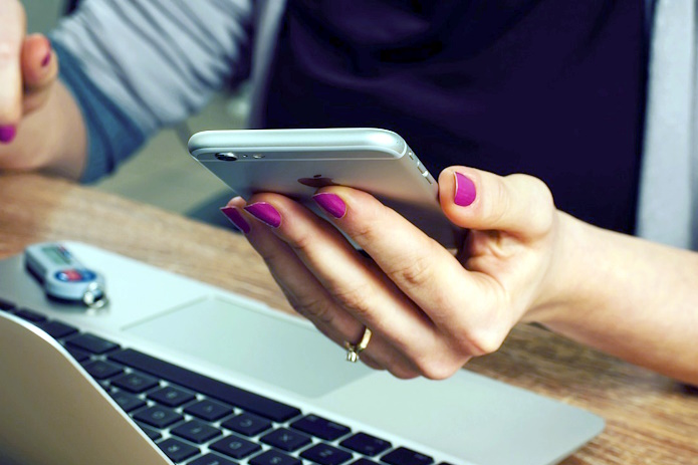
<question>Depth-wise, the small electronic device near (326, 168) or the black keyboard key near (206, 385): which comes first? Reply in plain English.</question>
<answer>Between the small electronic device near (326, 168) and the black keyboard key near (206, 385), the one more in the foreground is the small electronic device.</answer>
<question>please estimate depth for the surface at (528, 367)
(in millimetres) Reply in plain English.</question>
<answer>From the viewpoint of this photo, the surface at (528, 367) is 647 mm away.</answer>
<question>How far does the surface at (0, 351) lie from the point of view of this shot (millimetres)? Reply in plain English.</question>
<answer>The z-distance from the camera to the surface at (0, 351) is 439 mm.</answer>
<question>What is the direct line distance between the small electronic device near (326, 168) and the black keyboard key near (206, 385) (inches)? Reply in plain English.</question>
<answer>A straight line from the small electronic device near (326, 168) to the black keyboard key near (206, 385) would be 5.1 in long.</answer>
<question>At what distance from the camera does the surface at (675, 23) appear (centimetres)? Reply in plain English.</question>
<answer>From where the picture was taken, the surface at (675, 23) is about 75.0 cm away.</answer>
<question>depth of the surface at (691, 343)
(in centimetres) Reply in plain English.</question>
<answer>The range from the camera to the surface at (691, 343) is 62.5 cm.</answer>
